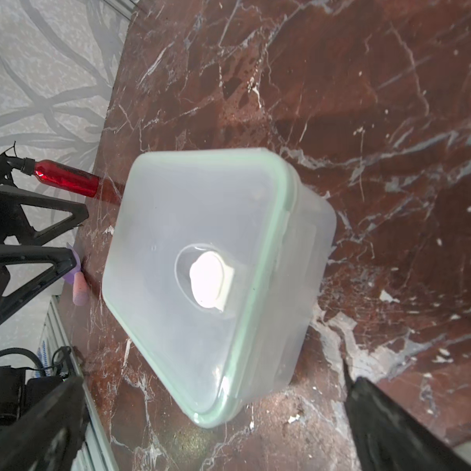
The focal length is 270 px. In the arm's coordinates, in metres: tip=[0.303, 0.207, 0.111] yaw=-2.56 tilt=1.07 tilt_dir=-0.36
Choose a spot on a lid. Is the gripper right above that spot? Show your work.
Lid: pixel (205, 203)
Where the gripper would land: (337, 367)
Offset right in the picture ≈ -0.034 m
Offset up in the picture ≈ 0.088 m
Picture right, in the arm's axes = (cos(yaw), sin(yaw)) = (cos(-2.56), sin(-2.56)) = (-0.836, -0.549)
Picture up, in the arm's axes = (-sin(yaw), cos(yaw)) = (0.549, -0.836)
Move = offset right * picture right + offset up * picture up = -0.034 * (-0.836, -0.549) + 0.088 * (0.549, -0.836) = (0.077, -0.055) m
Goal = tip + move = (0.303, 0.207) + (0.077, -0.055) = (0.380, 0.152) m
Distance to move = sqrt(0.077^2 + (-0.055)^2) = 0.095 m
Lined up (within 0.02 m)? 0.095 >= 0.02, so no
